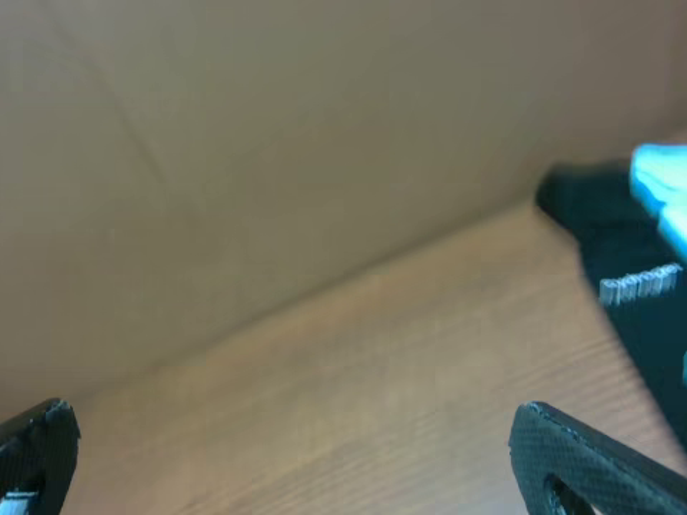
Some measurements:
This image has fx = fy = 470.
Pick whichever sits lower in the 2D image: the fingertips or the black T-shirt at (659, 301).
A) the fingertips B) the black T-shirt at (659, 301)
A
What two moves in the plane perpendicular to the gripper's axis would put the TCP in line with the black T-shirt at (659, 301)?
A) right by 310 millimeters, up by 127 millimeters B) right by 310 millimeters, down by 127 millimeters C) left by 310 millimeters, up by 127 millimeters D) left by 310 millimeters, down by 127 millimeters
B
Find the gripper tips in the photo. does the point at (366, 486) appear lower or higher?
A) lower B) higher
A
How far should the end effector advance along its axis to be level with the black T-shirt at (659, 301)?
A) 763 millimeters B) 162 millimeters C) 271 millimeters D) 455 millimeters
C
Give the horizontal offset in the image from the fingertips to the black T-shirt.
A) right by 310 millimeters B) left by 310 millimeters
A
